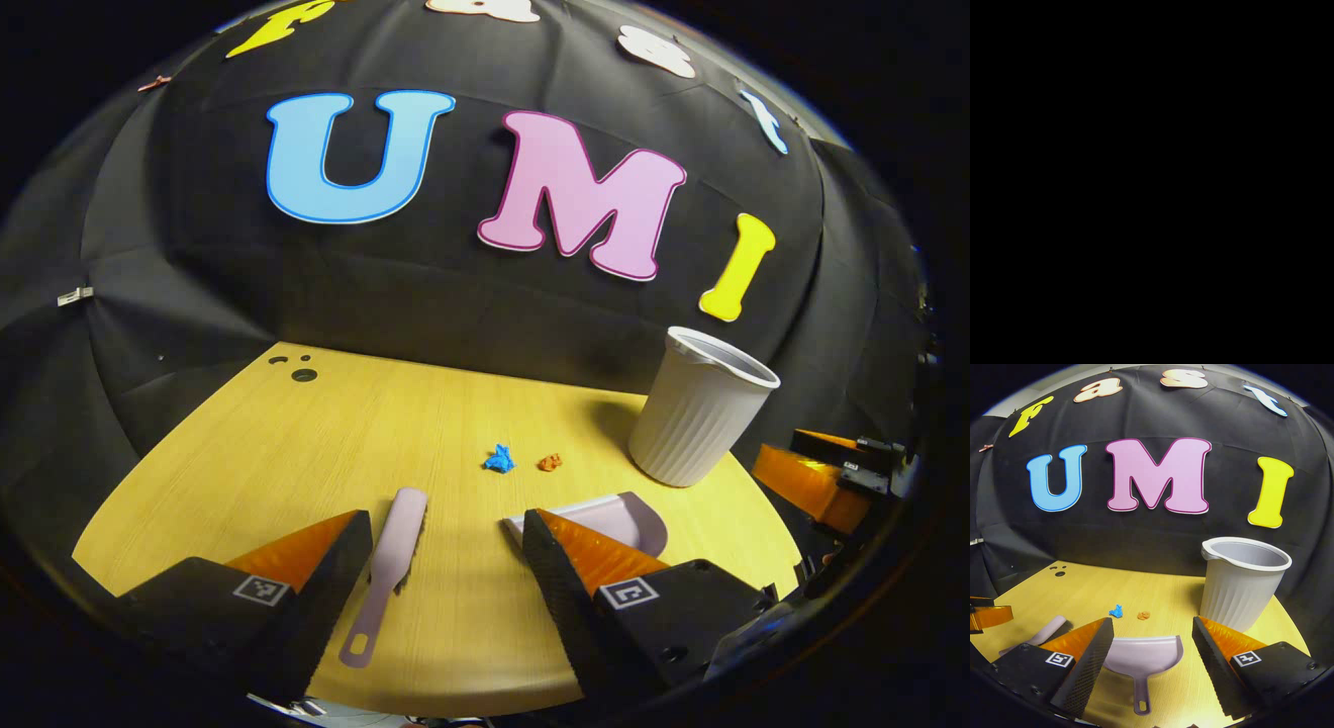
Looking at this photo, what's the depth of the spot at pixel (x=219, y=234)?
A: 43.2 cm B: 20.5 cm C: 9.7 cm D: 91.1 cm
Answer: A
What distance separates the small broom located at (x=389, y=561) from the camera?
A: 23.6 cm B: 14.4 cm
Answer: A
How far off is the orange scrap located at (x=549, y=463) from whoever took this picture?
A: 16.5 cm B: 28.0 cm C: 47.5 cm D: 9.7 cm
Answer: C
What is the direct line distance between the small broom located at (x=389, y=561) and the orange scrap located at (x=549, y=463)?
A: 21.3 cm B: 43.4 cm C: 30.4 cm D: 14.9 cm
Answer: C
